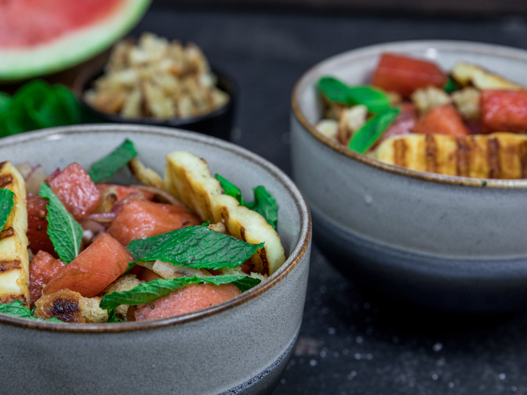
the mint sprig at pixel (169, 287) range from camera	37.5 cm.
camera range to the point at (280, 215)	42.3 cm.
the grilled halloumi slice at pixel (0, 254) z-depth	38.9 cm.
closer to camera (the small black bowl at pixel (191, 124) vs the gray ceramic bowl at pixel (104, 349))	The gray ceramic bowl.
range the grilled halloumi slice at pixel (0, 254) to the watermelon chunk at pixel (186, 301)	7.1 cm.
which farther the watermelon chunk at pixel (186, 301) vs the point at (234, 183)	The point at (234, 183).
